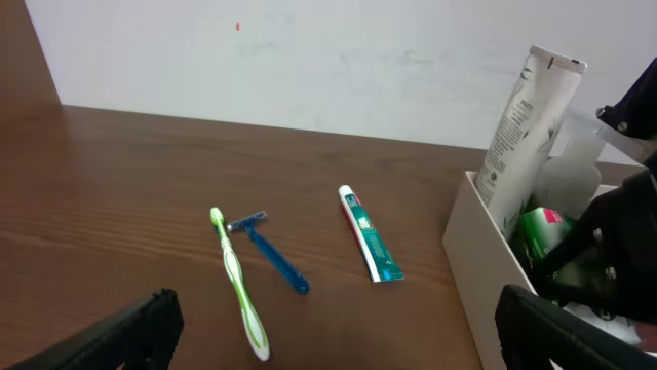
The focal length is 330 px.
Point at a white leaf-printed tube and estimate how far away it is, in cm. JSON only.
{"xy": [550, 75], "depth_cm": 24.5}
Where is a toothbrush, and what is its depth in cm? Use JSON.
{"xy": [254, 329], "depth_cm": 25.5}
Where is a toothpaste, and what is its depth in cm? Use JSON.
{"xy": [382, 266], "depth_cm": 32.6}
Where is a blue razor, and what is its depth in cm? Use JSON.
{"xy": [244, 224], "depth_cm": 37.1}
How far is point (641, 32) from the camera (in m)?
0.49
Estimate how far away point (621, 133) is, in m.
0.19
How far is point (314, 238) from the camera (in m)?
0.37
